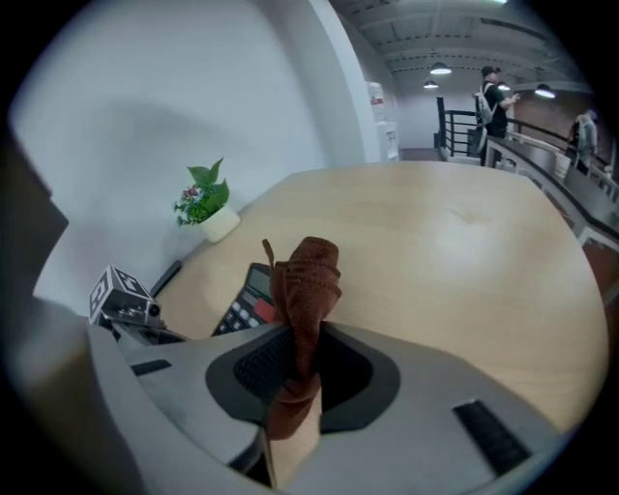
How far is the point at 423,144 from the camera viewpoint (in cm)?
296.0

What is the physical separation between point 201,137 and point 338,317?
67.3cm

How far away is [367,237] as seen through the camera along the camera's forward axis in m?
0.225

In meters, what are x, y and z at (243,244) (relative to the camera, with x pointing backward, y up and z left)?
(-0.341, 0.003, 0.165)

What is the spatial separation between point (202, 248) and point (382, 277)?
0.504 meters

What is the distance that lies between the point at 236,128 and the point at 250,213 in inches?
15.16

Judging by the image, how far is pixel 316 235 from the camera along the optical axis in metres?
0.270

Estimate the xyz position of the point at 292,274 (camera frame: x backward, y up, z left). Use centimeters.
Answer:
(-10.7, -2.2, 1.3)

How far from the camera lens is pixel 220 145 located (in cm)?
44.0

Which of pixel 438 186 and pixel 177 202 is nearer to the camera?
pixel 438 186

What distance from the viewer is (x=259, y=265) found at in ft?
0.602

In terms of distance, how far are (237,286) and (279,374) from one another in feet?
0.641

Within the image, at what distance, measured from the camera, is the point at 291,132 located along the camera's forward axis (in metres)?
0.687

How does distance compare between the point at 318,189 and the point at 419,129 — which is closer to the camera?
the point at 318,189

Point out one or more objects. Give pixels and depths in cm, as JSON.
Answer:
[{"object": "small potted plant", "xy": [209, 205], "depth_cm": 35.6}, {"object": "black calculator", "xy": [246, 302], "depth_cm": 16.8}, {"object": "bunched brown cloth", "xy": [308, 281], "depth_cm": 10.1}]

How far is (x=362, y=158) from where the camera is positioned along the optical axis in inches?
36.90

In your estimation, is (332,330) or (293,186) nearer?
(332,330)

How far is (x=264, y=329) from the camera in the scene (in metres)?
0.087
